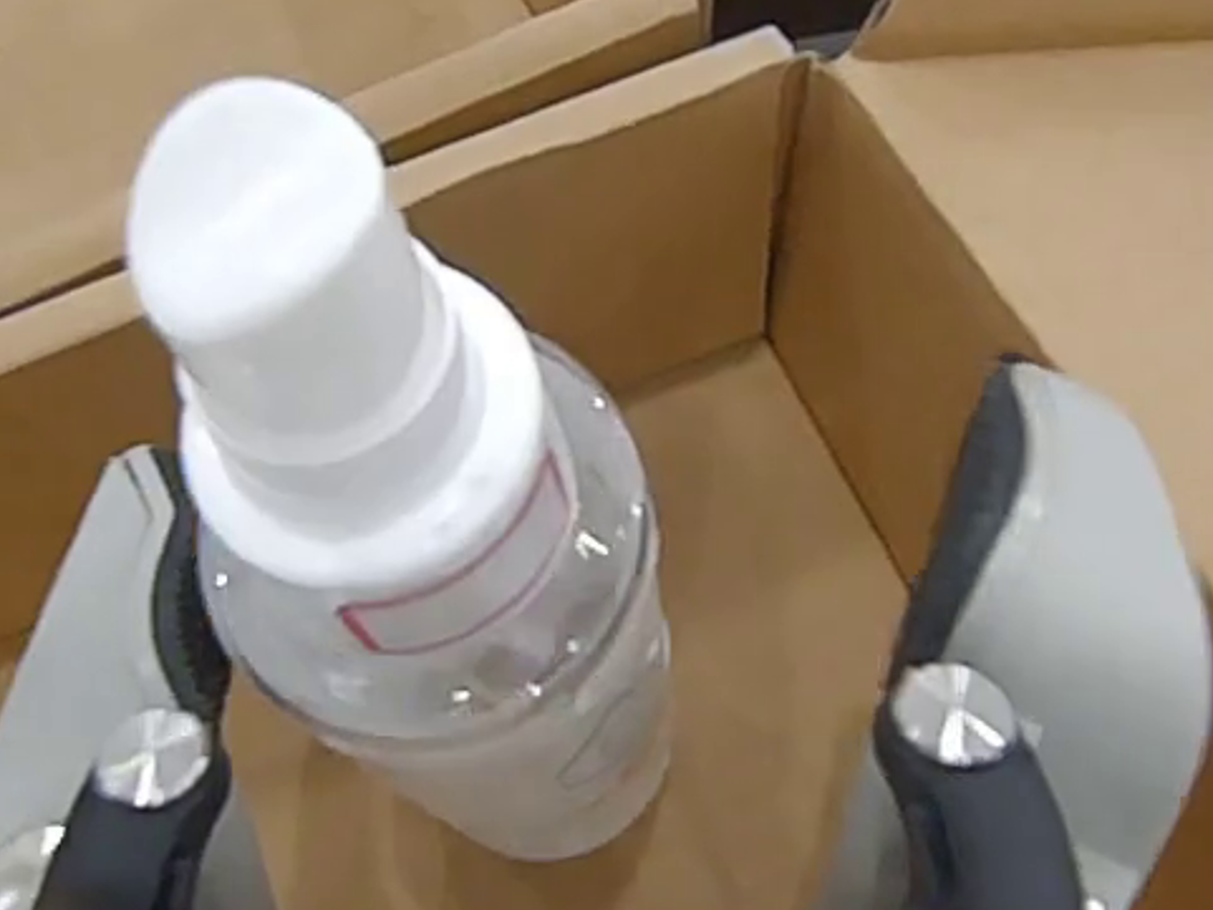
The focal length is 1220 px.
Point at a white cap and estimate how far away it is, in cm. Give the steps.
Pixel: (361, 407)
Opposite edges: (146, 150), (467, 555)
Span in pixels = √((467 − 146)² + (555 − 150)²) = 517 px
Physical span ≈ 3.1 cm
Distance from the camera = focal length × physical span ÷ span in pixels = 1220 × 3.1 ÷ 517 = 7.3 cm
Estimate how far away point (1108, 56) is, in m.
0.17
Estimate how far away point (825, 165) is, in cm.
16.6
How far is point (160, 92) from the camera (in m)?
0.25
